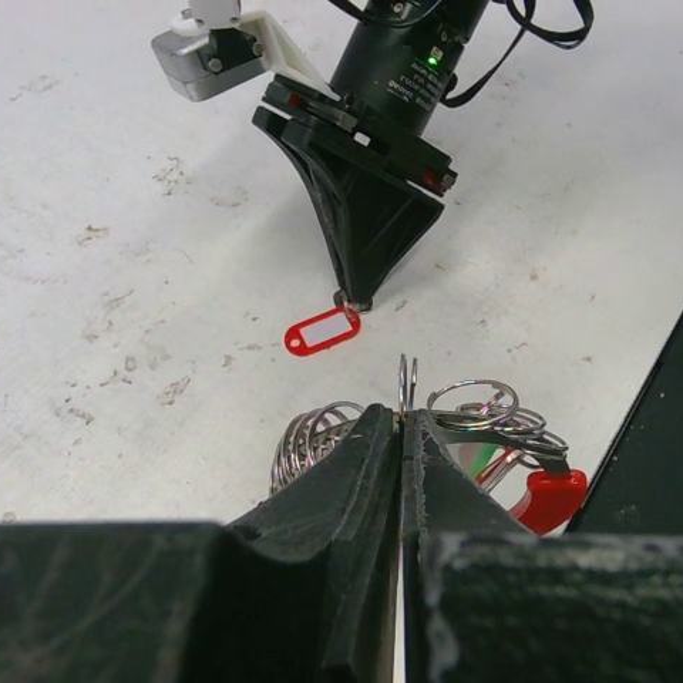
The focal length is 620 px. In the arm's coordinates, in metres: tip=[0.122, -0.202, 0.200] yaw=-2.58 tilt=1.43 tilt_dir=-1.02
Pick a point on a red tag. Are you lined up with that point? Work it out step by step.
Red tag: pixel (313, 335)
Spot straight below the gripper: (365, 577)
Gap right in the picture: about -0.041 m
Gap up in the picture: about 0.142 m
Picture right, in the arm's axes = (cos(yaw), sin(yaw)) = (cos(-2.58), sin(-2.58)) = (-0.846, -0.533)
Picture up, in the arm's axes = (-sin(yaw), cos(yaw)) = (0.533, -0.846)
Move = gap right * picture right + gap up * picture up = -0.041 * (-0.846, -0.533) + 0.142 * (0.533, -0.846) = (0.110, -0.098) m
New position = tip + move = (0.122, -0.202) + (0.110, -0.098) = (0.232, -0.300) m
Distance to move = sqrt(0.110^2 + (-0.098)^2) = 0.147 m
Lined up (within 0.02 m)? 0.147 >= 0.02, so no
